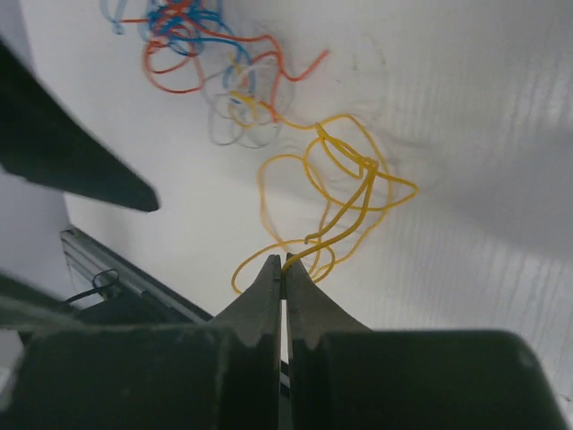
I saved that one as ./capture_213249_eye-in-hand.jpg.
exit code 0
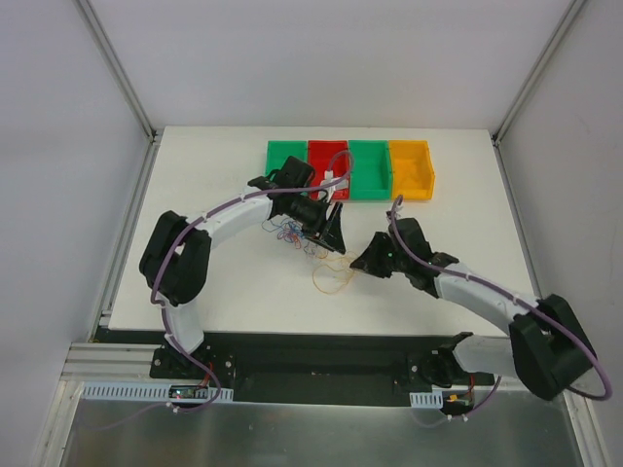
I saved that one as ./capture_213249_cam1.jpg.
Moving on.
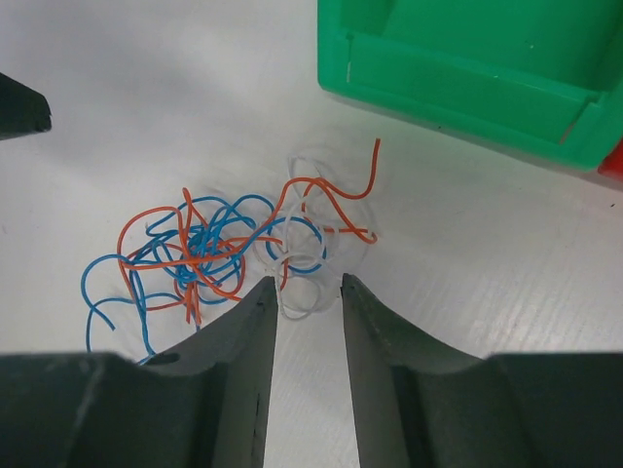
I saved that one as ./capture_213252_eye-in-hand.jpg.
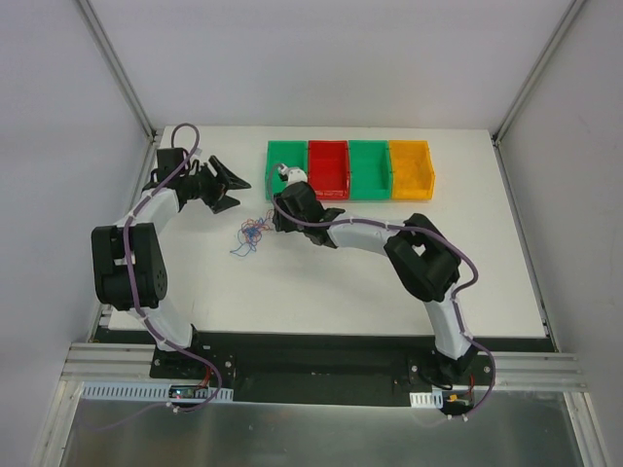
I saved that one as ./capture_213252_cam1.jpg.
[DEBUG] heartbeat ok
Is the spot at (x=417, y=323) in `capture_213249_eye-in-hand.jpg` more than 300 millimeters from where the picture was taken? no
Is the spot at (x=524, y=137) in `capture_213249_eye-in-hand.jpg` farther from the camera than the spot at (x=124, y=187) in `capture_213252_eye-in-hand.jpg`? no
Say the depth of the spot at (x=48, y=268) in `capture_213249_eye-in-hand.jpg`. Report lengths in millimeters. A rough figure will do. roughly 707 millimeters
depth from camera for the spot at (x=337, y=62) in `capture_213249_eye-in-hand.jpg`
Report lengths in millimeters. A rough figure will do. roughly 195 millimeters
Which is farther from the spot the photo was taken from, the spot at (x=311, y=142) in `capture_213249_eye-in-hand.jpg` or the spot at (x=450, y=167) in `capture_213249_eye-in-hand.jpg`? the spot at (x=311, y=142) in `capture_213249_eye-in-hand.jpg`
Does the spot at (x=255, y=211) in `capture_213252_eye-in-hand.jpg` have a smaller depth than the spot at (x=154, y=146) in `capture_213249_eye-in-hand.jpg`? yes
